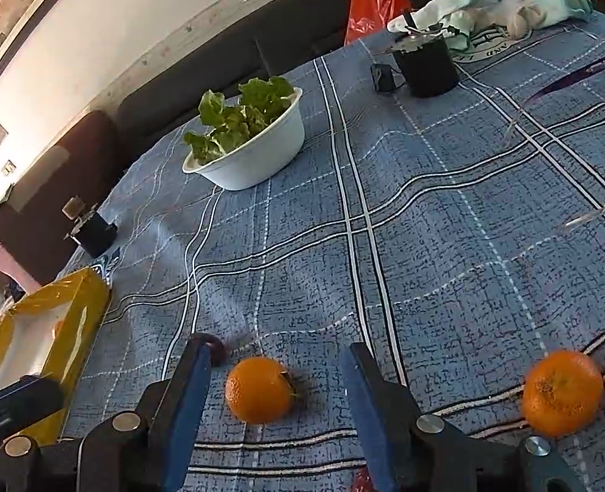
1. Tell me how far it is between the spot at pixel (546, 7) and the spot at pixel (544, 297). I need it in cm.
36.2 cm
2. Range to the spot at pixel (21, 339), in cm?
43.7 cm
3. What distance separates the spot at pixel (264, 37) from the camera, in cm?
132.1 cm
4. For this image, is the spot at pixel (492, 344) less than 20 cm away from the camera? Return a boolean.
true
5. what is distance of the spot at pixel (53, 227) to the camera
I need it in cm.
131.7 cm
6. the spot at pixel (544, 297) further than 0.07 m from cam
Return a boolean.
true
